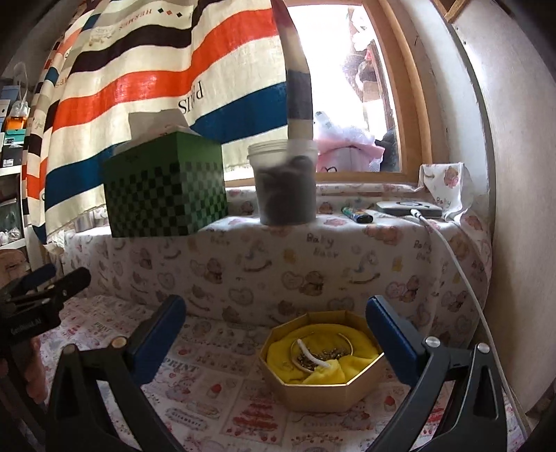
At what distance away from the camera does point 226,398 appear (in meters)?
0.159

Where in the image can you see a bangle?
[323,353]

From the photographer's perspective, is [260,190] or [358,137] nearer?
[260,190]

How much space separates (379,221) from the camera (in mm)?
233

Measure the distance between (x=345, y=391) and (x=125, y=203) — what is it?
13.78 inches

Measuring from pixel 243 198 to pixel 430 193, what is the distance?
1.083 feet

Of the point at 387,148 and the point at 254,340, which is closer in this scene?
the point at 254,340

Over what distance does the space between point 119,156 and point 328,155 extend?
38.3 centimetres

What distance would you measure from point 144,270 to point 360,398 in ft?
1.168

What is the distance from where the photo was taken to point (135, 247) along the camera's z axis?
0.301 metres

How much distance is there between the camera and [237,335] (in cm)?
26.4

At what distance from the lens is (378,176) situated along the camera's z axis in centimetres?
35.6

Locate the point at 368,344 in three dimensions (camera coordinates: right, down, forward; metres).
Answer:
(0.095, 0.114, 0.184)

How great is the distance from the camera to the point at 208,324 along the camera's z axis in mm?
287

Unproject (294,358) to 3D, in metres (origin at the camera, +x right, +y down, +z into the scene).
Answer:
(0.019, 0.130, 0.196)

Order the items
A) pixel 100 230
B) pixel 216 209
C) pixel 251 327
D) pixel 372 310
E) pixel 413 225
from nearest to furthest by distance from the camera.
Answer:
1. pixel 372 310
2. pixel 413 225
3. pixel 251 327
4. pixel 216 209
5. pixel 100 230

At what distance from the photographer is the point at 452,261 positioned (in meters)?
0.203

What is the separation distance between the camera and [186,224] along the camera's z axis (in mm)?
246
